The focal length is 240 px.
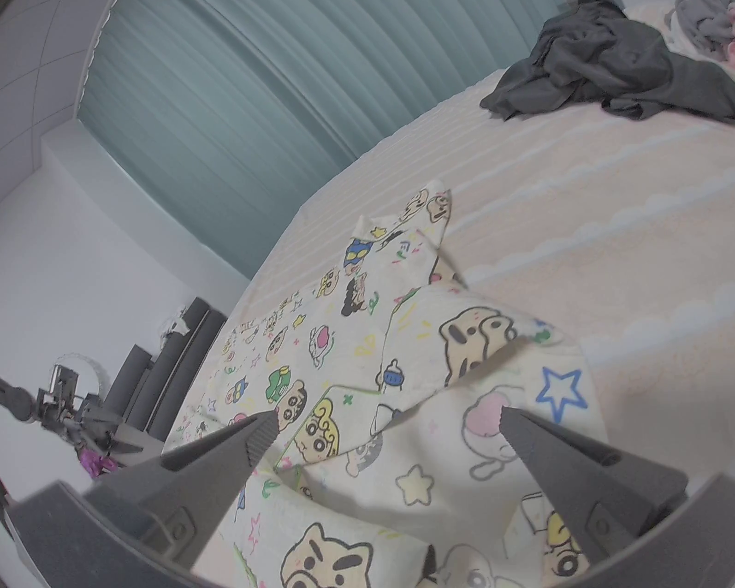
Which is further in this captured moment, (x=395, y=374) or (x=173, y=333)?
(x=173, y=333)

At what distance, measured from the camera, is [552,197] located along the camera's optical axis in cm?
15.6

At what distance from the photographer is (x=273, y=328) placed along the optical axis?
1.255 ft

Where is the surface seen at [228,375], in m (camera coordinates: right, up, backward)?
(-0.262, -0.151, -0.400)

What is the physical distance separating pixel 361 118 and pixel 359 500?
1.561m

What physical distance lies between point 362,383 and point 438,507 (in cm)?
10.1

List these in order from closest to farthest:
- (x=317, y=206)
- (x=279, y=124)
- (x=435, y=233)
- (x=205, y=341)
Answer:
1. (x=435, y=233)
2. (x=317, y=206)
3. (x=279, y=124)
4. (x=205, y=341)

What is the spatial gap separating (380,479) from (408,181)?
0.428 m

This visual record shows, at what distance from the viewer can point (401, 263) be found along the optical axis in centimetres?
19.0

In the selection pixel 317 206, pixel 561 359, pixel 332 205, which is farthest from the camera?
pixel 317 206

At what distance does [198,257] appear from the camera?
1988mm

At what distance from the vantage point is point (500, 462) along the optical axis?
8.6 cm

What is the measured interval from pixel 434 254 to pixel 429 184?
6.04 inches

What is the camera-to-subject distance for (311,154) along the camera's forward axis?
4.593 ft

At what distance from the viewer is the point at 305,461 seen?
0.149m

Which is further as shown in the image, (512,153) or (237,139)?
(237,139)

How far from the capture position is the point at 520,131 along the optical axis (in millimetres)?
256

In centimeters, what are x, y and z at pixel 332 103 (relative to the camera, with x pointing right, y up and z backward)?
(-21.6, 108.4, -113.7)

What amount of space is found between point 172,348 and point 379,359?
2.169m

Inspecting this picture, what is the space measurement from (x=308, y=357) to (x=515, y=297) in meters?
0.210

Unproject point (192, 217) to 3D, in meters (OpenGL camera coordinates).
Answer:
(-1.595, 0.684, -1.846)

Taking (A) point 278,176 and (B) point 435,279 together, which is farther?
(A) point 278,176

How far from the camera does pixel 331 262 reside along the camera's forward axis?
1.280 ft
